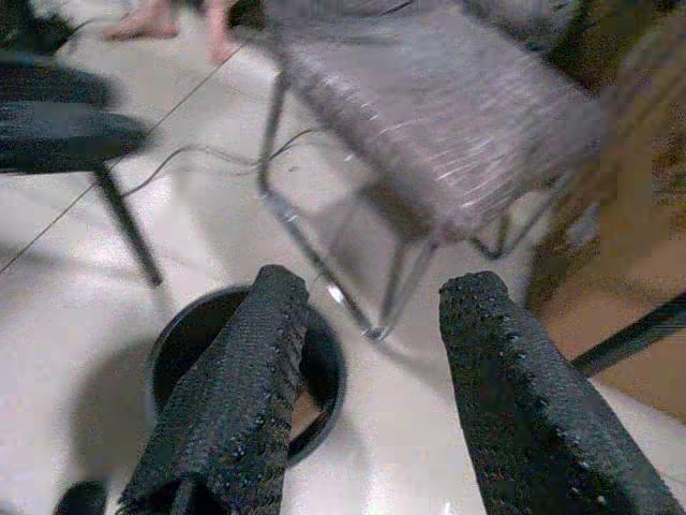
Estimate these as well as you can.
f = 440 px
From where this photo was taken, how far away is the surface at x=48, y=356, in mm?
~763 millimeters
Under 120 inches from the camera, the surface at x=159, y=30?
yes
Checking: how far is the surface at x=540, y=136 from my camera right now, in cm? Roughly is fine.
~61 centimeters
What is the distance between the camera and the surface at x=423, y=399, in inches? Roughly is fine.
~32 inches
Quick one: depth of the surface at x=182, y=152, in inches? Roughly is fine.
~41 inches
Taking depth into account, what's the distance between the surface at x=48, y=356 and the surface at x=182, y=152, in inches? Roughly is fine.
~21 inches
